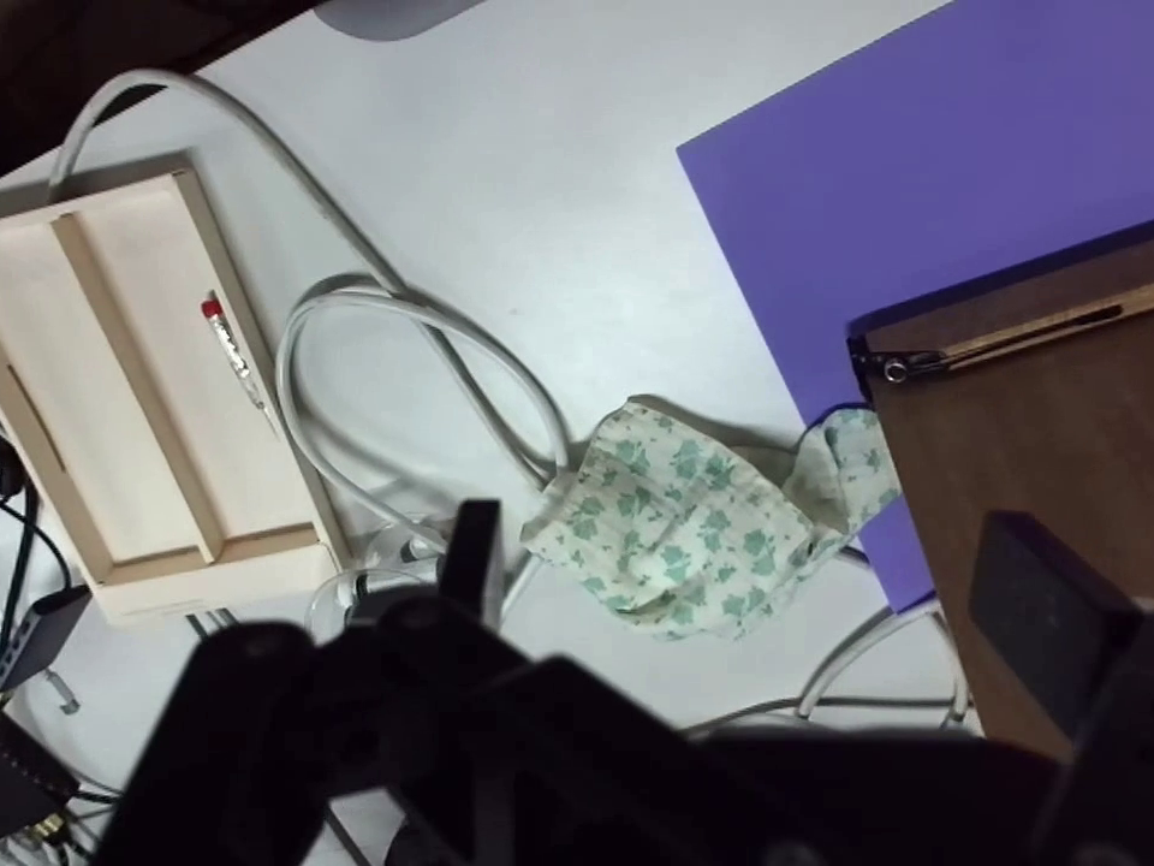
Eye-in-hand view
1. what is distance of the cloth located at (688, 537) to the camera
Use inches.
20.9
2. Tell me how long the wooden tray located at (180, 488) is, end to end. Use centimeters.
28.1
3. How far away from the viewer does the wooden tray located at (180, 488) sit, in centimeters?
59.9
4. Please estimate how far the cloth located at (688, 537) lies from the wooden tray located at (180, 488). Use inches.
13.5
